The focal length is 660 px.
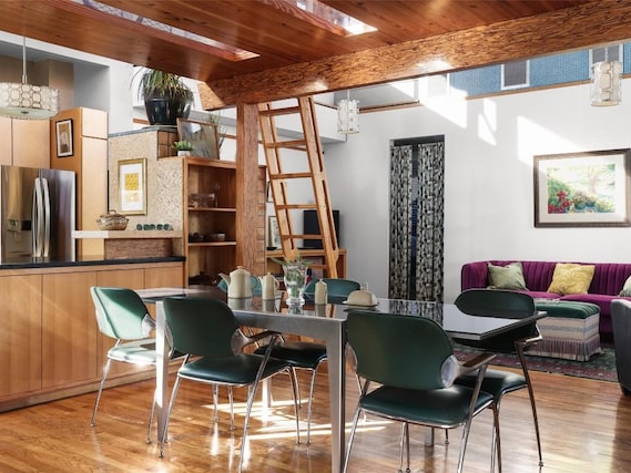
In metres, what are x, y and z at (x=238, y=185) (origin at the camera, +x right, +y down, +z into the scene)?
(-0.65, -0.43, 5.53)

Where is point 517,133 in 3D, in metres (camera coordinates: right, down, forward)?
(2.78, -1.42, 9.03)

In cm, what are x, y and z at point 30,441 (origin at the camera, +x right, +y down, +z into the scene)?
(-163, 117, 374)

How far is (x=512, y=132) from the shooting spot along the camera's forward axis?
29.7ft

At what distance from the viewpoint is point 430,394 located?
2973 mm

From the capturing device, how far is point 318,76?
4.94 m

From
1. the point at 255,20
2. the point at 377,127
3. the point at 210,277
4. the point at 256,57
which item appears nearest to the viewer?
the point at 255,20

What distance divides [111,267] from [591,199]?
6177 millimetres

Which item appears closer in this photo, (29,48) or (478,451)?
(478,451)

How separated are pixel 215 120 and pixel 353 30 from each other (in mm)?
2322

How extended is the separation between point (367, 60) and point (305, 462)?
9.05 ft

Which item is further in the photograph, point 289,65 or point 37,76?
point 37,76

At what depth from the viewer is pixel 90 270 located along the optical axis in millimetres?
4811

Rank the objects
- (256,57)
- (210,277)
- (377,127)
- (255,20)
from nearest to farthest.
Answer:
(255,20)
(256,57)
(210,277)
(377,127)

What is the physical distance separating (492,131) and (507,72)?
0.83 metres

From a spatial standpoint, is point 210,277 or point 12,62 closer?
point 210,277

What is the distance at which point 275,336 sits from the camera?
3.42 meters

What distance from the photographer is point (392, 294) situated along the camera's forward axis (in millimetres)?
10329

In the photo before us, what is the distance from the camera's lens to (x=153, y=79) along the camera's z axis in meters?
5.88

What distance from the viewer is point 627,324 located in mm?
4592

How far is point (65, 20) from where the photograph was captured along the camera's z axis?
4014mm

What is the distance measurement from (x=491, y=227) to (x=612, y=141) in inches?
76.5

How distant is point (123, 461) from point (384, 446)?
1406 mm
